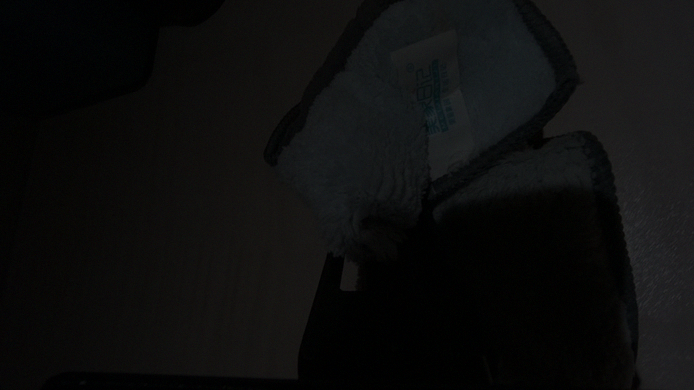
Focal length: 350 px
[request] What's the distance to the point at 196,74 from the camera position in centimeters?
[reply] 22.7cm
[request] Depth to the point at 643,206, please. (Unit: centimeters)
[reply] 11.6cm
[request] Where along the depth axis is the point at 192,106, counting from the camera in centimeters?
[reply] 22.4cm
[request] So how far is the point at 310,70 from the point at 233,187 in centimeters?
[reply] 7.7cm
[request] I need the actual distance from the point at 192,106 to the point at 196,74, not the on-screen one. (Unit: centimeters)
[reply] 2.2cm
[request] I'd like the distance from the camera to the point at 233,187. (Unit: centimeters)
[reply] 19.7cm
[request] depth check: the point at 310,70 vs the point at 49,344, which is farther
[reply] The point at 49,344
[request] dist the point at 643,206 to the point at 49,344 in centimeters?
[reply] 35.7cm
